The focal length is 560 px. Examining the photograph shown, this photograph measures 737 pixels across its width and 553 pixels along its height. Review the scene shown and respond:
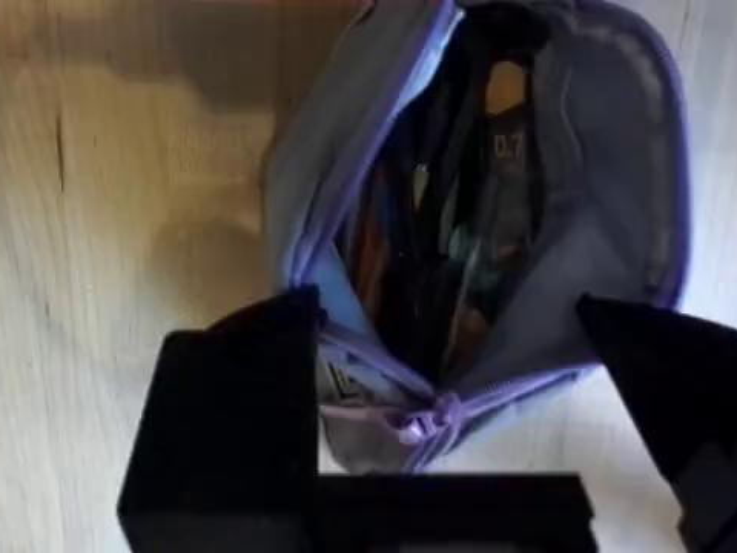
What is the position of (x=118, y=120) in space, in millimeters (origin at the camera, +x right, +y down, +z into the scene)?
(-107, -67, 232)

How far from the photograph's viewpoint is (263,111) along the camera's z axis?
0.242 metres

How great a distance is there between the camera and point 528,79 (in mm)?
229

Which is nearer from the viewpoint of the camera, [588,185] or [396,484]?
[396,484]

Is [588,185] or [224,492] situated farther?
[588,185]

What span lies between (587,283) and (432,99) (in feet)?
0.304

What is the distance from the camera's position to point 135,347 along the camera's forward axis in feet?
0.844

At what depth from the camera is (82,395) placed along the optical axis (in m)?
0.258

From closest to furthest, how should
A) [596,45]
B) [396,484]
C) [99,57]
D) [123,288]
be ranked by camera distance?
[396,484], [596,45], [99,57], [123,288]

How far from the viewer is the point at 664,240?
0.654 feet

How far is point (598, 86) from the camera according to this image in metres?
0.206

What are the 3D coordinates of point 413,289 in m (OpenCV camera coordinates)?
(0.019, 0.006, 0.238)

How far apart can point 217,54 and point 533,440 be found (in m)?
0.249

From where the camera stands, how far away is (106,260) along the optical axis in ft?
0.804

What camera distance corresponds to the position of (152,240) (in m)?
0.247

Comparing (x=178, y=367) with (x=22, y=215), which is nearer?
(x=178, y=367)

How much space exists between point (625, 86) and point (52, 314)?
25.1 centimetres

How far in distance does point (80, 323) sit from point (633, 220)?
0.768 ft

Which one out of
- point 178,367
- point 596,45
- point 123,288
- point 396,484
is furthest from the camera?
point 123,288

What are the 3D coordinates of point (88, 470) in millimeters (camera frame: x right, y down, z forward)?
(-140, 97, 268)

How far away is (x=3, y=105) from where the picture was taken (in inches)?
8.76

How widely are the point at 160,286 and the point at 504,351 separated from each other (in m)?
0.154

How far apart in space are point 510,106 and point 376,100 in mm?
76
